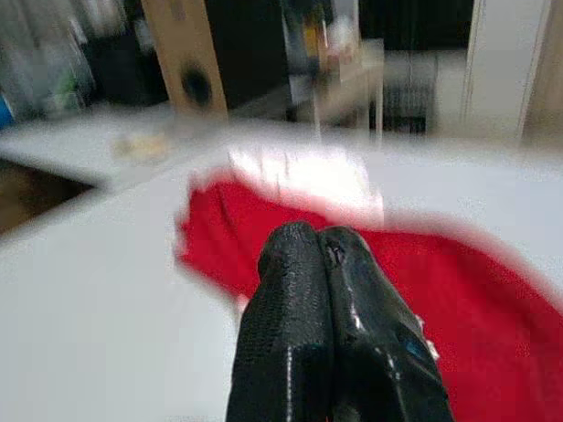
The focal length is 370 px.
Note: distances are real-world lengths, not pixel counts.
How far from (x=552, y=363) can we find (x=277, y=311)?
0.283 metres

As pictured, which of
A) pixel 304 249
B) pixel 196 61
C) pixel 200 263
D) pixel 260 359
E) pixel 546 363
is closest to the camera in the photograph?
pixel 260 359

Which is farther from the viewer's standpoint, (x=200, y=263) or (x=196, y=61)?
(x=196, y=61)

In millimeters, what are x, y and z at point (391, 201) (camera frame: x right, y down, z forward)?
(139, -11, 464)

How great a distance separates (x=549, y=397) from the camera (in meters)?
0.231

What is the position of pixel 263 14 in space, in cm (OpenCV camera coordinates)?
(-4.2, -45.8, 85.1)

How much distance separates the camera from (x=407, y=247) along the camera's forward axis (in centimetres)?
35.6

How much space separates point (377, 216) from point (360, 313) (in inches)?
14.74

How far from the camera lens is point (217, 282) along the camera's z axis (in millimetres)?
375

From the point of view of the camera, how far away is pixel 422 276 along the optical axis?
0.325 meters

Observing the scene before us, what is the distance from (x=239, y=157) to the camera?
604 millimetres

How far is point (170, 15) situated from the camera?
2.750 ft

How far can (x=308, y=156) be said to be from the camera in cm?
56.2

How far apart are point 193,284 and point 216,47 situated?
0.608 metres

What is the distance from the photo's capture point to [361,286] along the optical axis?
67 millimetres

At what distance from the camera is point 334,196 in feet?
1.515

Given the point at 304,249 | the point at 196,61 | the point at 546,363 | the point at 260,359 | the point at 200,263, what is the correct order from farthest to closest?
the point at 196,61 → the point at 200,263 → the point at 546,363 → the point at 304,249 → the point at 260,359

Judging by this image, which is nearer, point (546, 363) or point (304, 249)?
point (304, 249)

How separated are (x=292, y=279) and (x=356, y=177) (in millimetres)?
445

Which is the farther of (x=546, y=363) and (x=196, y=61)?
(x=196, y=61)

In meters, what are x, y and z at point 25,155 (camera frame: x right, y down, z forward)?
(-0.575, -0.124, 0.818)

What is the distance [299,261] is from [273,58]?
2.986ft

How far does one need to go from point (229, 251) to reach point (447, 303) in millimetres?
219
